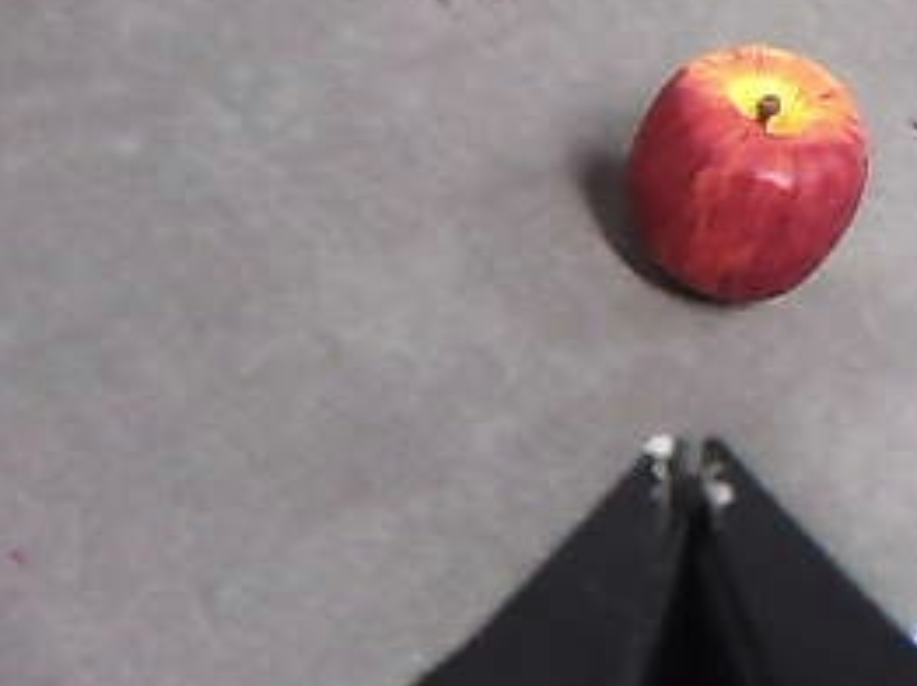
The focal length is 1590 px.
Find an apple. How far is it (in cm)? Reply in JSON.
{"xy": [750, 155], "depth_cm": 44.8}
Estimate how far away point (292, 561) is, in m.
0.377
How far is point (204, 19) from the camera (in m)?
0.488
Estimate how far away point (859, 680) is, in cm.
9.0
